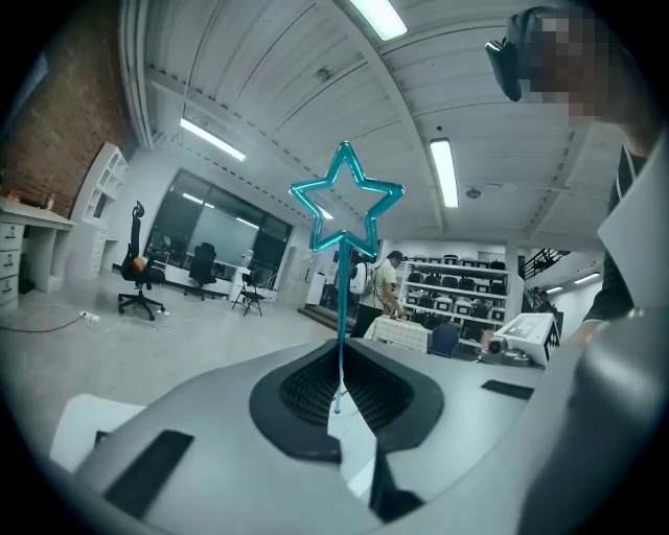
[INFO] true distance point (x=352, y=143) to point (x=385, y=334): 8.4ft
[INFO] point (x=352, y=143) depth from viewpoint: 6.3ft
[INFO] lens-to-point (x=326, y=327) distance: 12.1ft
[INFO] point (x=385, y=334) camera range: 5.7ft
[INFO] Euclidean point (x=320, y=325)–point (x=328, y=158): 11.5ft
